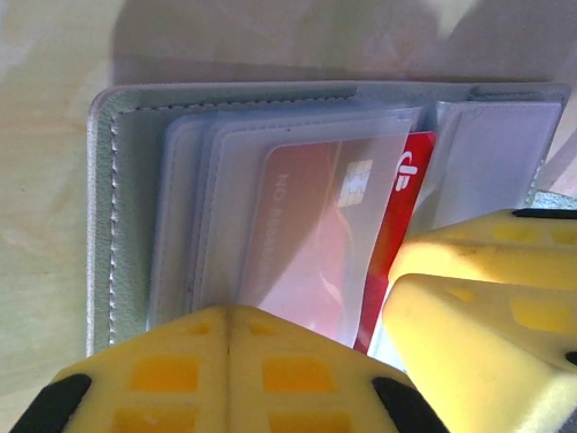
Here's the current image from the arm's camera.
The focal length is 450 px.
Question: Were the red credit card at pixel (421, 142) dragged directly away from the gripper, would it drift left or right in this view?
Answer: right

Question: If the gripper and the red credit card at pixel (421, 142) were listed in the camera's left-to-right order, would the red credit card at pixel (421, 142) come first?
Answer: no

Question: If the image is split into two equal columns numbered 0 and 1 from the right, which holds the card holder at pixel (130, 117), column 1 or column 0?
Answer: column 1

